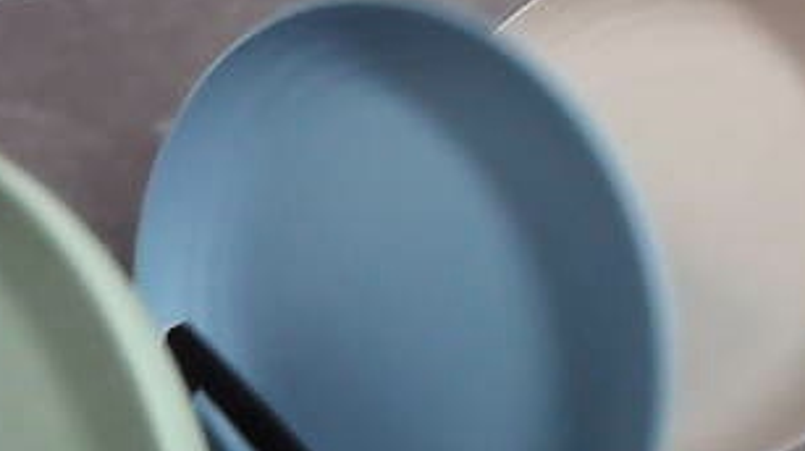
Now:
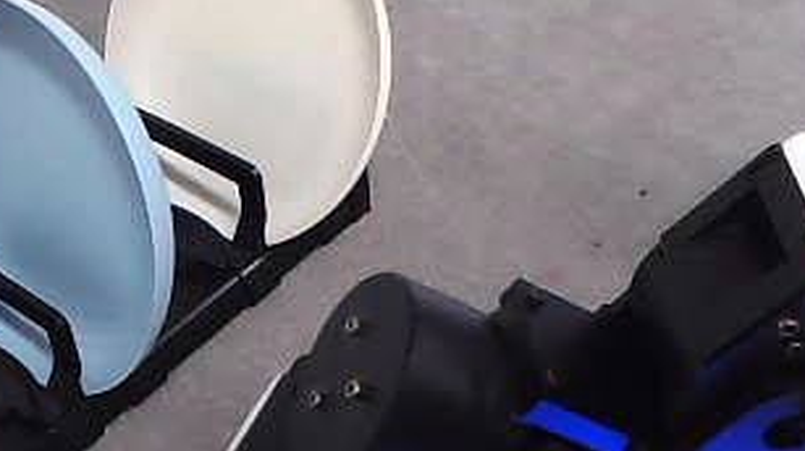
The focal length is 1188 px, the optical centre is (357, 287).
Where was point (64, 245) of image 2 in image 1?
[383, 412]
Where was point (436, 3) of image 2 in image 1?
hidden
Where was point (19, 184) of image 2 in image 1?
[334, 296]
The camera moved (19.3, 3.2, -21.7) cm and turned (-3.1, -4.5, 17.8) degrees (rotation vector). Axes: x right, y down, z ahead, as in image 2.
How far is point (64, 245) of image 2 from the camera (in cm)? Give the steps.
Match in image 1: (383, 412)
Lens distortion: small
Without the rotation = (383, 412) rotated by (3.1, 4.5, -17.8) degrees = (502, 321)
Shift in x = 502 − 64 = 438 px
Pixels from centre = 502 − 357 = 145 px
Depth = (focal length × move right − pixels from centre × move ahead) / shift = (1188 × 19.3 − 145 × (-21.7)) / 438 = (22928.4 − (-3146.5)) / 438 = 26074.9 / 438 = 59.5 cm
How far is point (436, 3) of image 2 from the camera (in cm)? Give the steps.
Match in image 1: hidden, so can't triangulate
Depth ≈ 86.7 cm
